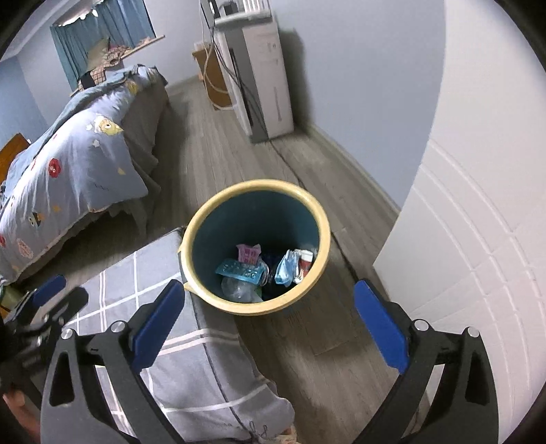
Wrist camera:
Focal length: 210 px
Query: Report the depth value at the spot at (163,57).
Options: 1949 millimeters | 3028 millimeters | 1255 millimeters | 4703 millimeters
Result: 1949 millimeters
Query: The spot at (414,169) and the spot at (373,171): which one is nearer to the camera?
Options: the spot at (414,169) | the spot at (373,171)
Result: the spot at (414,169)
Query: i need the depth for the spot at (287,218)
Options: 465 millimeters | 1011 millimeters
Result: 465 millimeters
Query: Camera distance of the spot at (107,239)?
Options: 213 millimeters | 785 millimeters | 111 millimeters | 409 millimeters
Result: 785 millimeters
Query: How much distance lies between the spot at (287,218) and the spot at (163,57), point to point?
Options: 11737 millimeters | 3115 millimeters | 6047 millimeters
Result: 3115 millimeters
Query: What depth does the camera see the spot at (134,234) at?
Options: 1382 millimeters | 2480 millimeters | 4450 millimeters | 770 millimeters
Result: 770 millimeters
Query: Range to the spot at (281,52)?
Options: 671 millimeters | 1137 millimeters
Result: 671 millimeters
